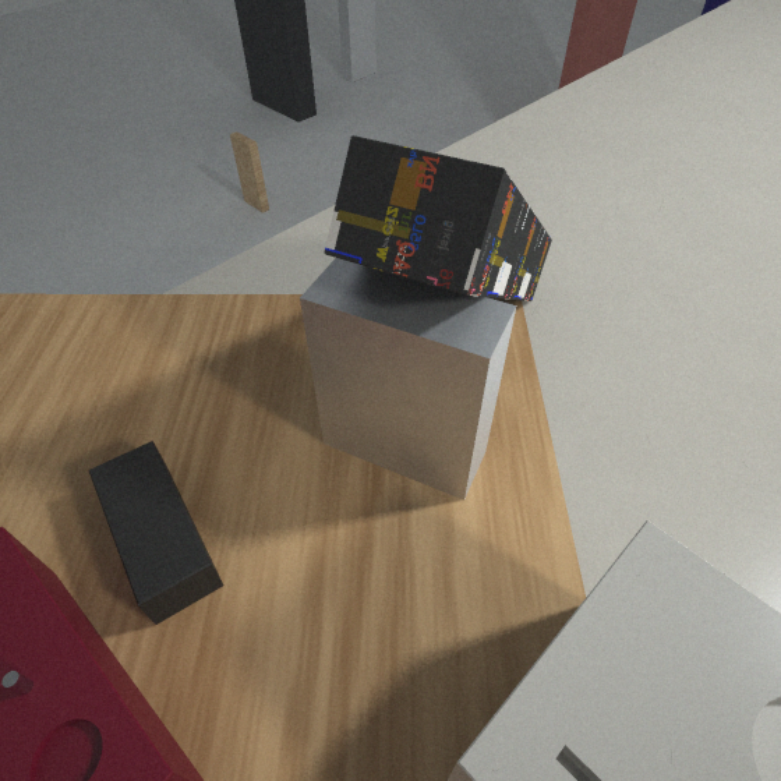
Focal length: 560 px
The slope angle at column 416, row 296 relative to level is 0°.
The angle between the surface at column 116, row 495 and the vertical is 90°.
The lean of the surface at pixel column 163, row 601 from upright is 0°.
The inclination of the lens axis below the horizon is 49°.
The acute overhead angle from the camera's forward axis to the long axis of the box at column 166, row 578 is 33°.
